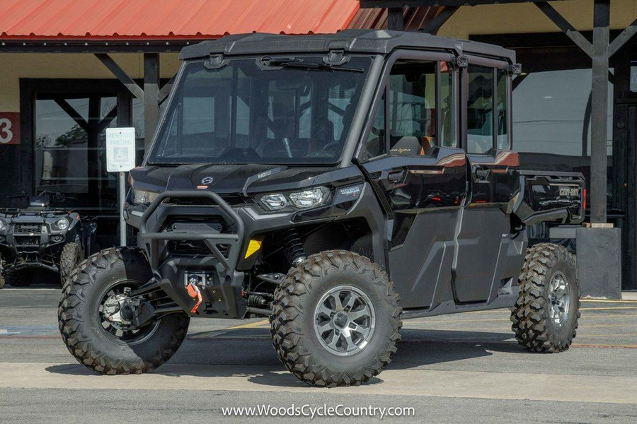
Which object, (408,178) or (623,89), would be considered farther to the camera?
(623,89)

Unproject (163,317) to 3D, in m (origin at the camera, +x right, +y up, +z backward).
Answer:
(-1.16, -0.79, -9.10)

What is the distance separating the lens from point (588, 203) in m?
19.8

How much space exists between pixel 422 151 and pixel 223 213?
1738mm

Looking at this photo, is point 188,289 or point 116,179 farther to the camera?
point 116,179

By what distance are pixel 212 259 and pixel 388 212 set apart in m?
1.35

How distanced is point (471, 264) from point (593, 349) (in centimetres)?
182

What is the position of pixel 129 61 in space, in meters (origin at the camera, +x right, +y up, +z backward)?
(-3.51, 2.80, -22.58)

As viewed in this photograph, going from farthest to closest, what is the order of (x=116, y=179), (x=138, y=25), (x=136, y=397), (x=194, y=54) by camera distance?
(x=116, y=179) → (x=138, y=25) → (x=194, y=54) → (x=136, y=397)

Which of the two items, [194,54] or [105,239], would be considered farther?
[105,239]

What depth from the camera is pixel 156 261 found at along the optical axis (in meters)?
8.40

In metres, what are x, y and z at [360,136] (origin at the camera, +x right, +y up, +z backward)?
(0.29, 0.53, -8.43)

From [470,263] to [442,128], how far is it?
1.10m

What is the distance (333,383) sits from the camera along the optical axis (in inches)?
315

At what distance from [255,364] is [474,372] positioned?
176 centimetres

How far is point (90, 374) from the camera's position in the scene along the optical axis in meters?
8.96

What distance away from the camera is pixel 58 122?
76.1 ft

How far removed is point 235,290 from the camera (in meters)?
8.05

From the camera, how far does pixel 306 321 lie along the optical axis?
25.8 ft

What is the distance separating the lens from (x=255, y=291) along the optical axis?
8.34 m

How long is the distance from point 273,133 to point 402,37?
1170 mm

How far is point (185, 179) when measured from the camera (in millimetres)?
8359

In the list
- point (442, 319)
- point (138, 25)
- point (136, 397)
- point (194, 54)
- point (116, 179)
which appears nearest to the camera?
point (136, 397)
